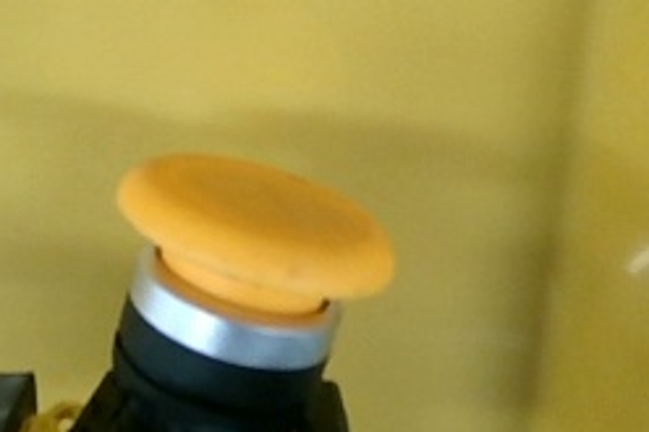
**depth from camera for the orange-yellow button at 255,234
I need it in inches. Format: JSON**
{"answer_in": 5.3}

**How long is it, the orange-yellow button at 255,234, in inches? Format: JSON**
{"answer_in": 1.5}

